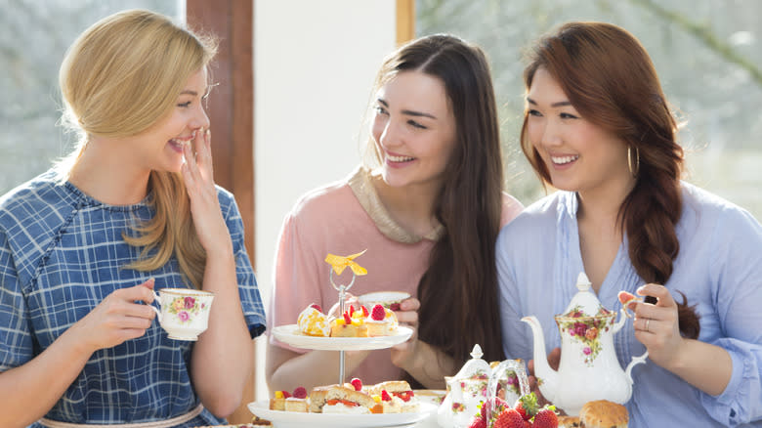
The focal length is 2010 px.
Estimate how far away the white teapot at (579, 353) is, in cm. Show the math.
Edge pixels: (579, 273), (578, 415)
Physical span: about 20.2 cm
Apparent span = sqrt((579 - 578)^2 + (415 - 273)^2) = 142 px
Distance = focal length * physical span / apparent span = 2010 * 20.2 / 142 = 285.9 cm
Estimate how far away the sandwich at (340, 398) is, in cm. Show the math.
Edge pixels: (309, 401), (374, 400)
Physical span: about 8.9 cm
Apparent span = sqrt((374 - 309)^2 + (401 - 400)^2) = 65 px
Distance = focal length * physical span / apparent span = 2010 * 8.9 / 65 = 275.2 cm
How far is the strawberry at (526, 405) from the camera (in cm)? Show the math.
Edge pixels: (515, 409), (534, 393)
Physical span: about 3.4 cm
Apparent span = sqrt((534 - 515)^2 + (409 - 393)^2) = 25 px
Distance = focal length * physical span / apparent span = 2010 * 3.4 / 25 = 273.4 cm
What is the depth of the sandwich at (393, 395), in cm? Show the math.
Edge pixels: (369, 394), (413, 390)
Physical span: about 6.2 cm
Apparent span = sqrt((413 - 369)^2 + (394 - 390)^2) = 44 px
Distance = focal length * physical span / apparent span = 2010 * 6.2 / 44 = 283.2 cm
